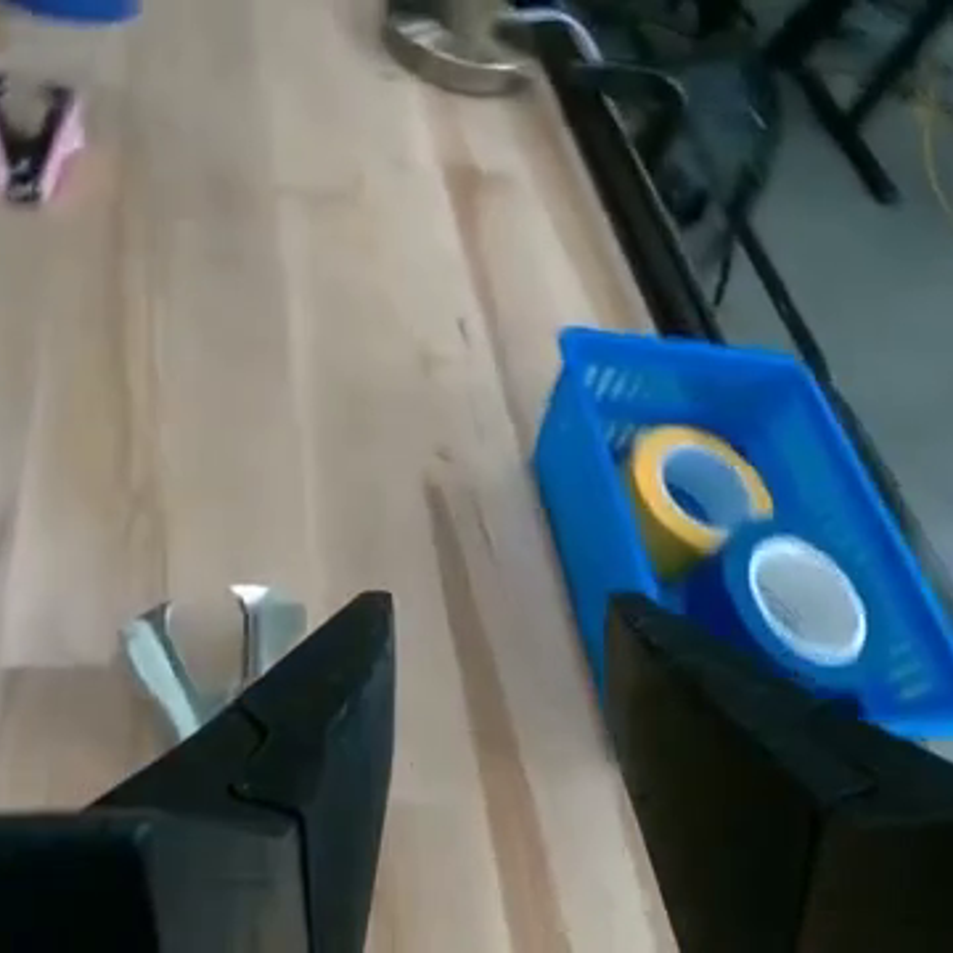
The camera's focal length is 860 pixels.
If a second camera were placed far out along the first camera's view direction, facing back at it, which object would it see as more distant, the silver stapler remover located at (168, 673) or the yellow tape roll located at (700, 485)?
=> The silver stapler remover.
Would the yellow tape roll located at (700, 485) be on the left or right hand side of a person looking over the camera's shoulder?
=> Right.
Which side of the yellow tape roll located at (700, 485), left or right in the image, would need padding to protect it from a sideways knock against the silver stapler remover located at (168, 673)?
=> Left.
